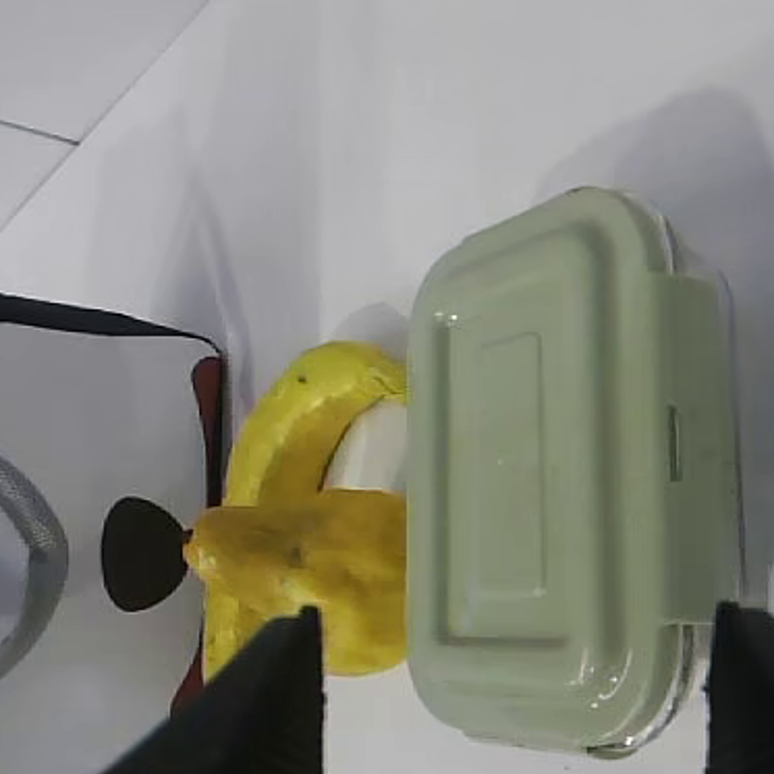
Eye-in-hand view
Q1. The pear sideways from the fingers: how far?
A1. Left 6.0 centimeters

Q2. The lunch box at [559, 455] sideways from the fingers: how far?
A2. Right 1.4 centimeters

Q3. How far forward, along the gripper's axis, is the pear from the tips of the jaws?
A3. 19.6 centimeters

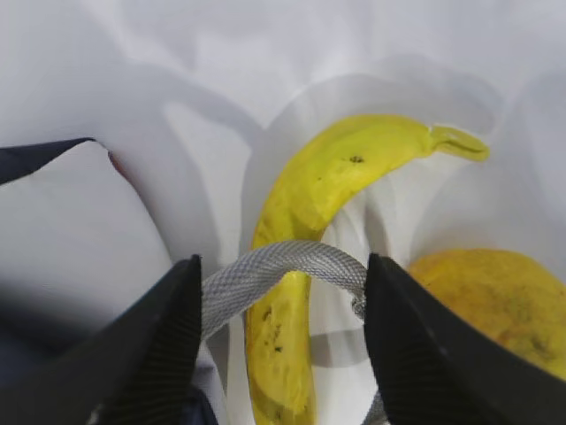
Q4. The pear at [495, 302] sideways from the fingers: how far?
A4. Right 8.1 centimeters

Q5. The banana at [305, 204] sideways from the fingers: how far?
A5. Right 1.1 centimeters

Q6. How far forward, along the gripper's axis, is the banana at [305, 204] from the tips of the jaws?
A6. 6.3 centimeters

